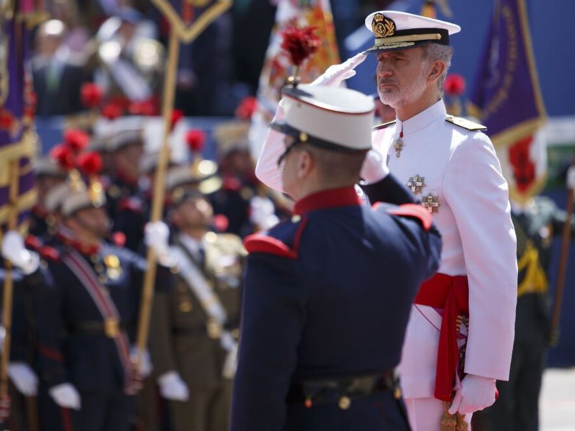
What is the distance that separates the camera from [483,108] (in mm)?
13901

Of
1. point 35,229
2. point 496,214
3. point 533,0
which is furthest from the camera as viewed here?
point 533,0

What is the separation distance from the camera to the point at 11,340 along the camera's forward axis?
43.0ft

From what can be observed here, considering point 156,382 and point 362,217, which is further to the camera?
point 156,382

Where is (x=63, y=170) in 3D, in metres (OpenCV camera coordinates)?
(-1.37, -0.27, 14.64)

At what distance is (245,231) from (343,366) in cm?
1132

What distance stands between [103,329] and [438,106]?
6.03 meters

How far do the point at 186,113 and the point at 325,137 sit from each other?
1637cm

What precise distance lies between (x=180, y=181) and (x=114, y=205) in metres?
1.56

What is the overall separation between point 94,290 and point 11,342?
54 cm

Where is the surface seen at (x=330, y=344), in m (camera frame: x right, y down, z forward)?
(0.10, 0.30, 5.51)

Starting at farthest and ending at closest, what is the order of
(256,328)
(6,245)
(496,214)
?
(6,245) > (496,214) > (256,328)

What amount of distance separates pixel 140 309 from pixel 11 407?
1.25 meters

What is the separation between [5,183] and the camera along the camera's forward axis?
13.0 meters

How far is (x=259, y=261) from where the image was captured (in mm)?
5450

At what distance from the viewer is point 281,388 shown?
212 inches

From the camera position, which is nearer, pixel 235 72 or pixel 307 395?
pixel 307 395

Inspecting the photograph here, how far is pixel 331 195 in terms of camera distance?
5.66 metres

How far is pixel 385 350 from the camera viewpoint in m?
5.68

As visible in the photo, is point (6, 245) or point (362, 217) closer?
point (362, 217)

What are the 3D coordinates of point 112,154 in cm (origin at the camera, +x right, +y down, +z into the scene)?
(-127, -44, 1740)

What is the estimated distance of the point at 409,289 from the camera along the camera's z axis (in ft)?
18.8

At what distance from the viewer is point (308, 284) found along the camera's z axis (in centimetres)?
541
